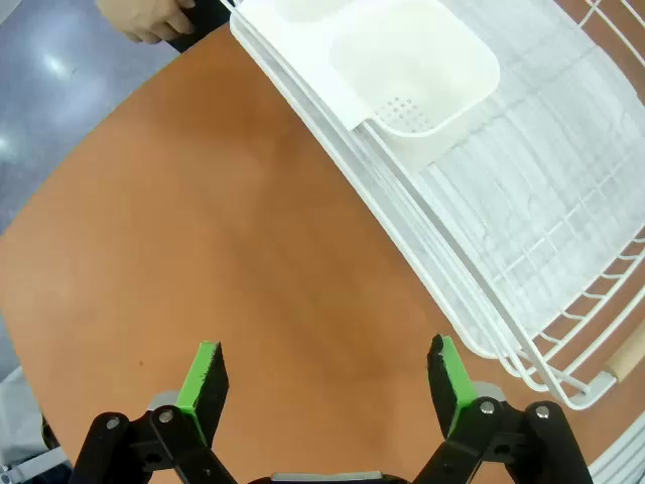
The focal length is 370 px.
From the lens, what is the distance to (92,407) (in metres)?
0.311

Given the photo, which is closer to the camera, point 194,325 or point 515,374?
point 515,374

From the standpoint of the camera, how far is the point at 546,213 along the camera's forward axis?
0.275 metres

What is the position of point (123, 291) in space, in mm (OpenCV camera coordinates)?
(-192, 43, 318)

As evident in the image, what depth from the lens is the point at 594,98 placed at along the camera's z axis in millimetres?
279

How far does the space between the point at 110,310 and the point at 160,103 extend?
0.217 metres

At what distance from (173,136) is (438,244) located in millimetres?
266

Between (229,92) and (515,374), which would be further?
(229,92)

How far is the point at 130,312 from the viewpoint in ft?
1.035

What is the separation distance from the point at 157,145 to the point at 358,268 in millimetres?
229

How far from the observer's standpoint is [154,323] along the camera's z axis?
1.021 ft

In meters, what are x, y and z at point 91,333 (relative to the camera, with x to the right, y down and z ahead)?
(-0.237, 0.088, 0.319)

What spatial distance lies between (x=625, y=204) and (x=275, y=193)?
1.112 ft

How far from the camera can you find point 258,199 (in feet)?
1.018

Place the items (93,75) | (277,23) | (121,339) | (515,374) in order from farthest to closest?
(93,75) → (121,339) → (515,374) → (277,23)

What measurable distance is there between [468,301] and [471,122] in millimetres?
156

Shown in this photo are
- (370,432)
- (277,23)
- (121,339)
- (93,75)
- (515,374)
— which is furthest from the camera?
(93,75)

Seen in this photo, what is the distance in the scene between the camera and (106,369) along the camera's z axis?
0.313 metres

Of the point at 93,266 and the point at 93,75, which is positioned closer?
the point at 93,266

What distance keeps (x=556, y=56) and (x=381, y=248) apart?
0.927ft

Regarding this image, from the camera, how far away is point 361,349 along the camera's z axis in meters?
0.287

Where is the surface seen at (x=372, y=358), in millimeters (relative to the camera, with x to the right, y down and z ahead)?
(42, 90, 285)

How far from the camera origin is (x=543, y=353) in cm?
26.3
